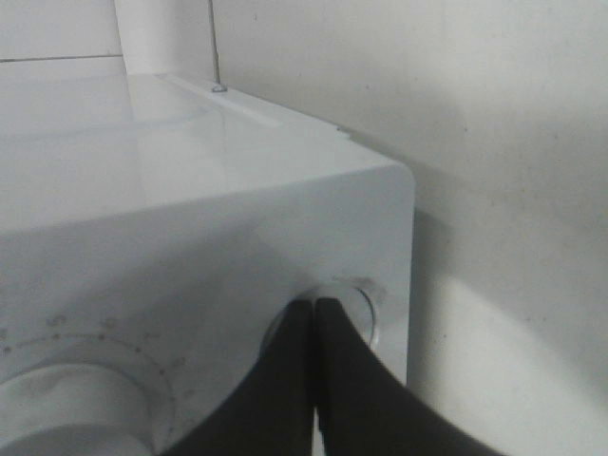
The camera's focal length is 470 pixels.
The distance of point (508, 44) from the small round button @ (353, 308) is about 0.075 m.
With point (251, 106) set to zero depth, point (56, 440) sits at -0.132 m.
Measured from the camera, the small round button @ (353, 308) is 0.125 m away.
